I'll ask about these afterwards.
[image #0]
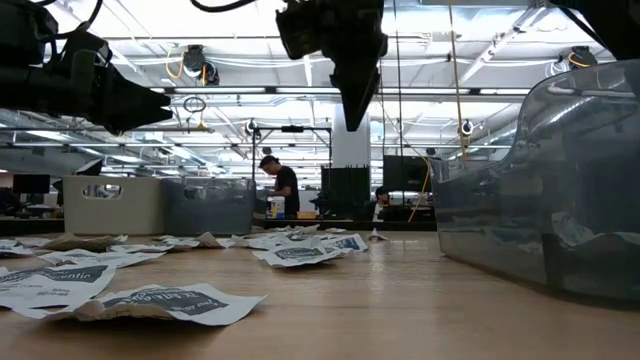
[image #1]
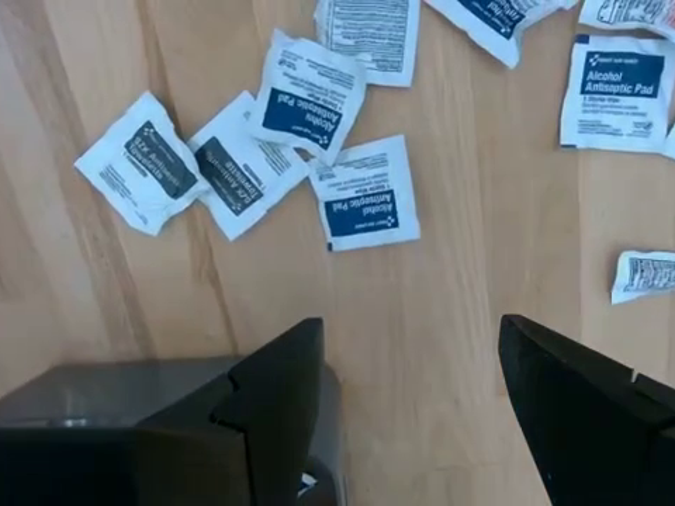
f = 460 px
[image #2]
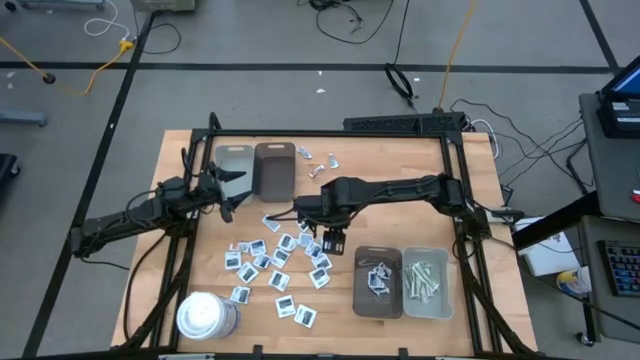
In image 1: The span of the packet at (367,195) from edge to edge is 46 millimeters.
